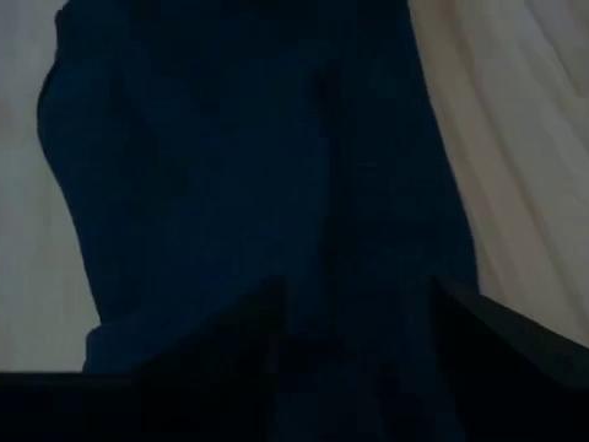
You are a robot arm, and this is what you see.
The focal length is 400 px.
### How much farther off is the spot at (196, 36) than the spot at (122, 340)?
Approximately 5.4cm.

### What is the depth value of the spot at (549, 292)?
Approximately 14.9cm.

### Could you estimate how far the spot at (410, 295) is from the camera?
Approximately 16.1cm.

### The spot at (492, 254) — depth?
Approximately 16.0cm.

